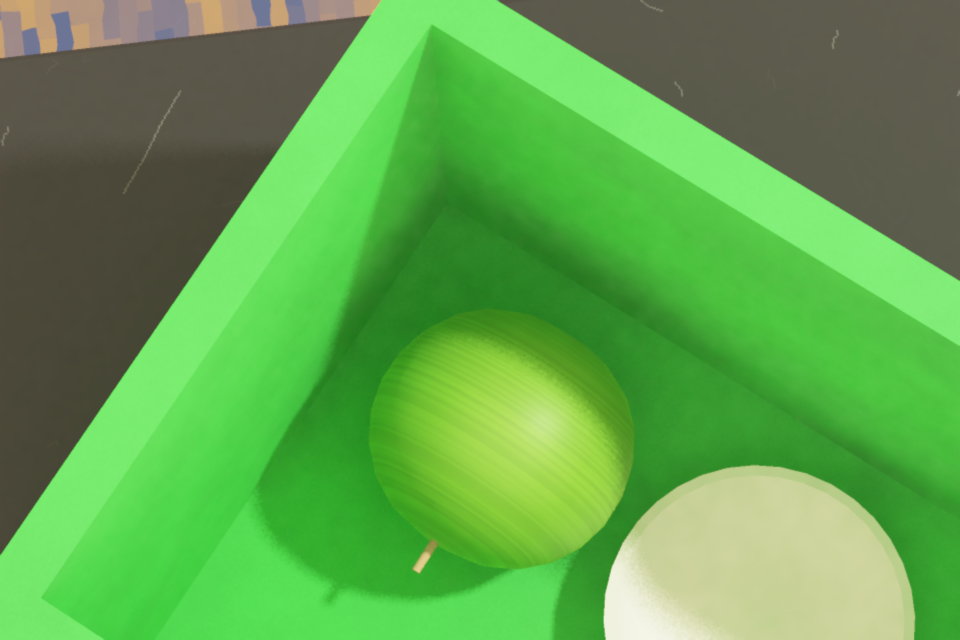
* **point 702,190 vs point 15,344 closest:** point 702,190
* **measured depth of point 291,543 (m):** 0.859
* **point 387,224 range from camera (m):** 0.816
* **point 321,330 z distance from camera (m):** 0.816
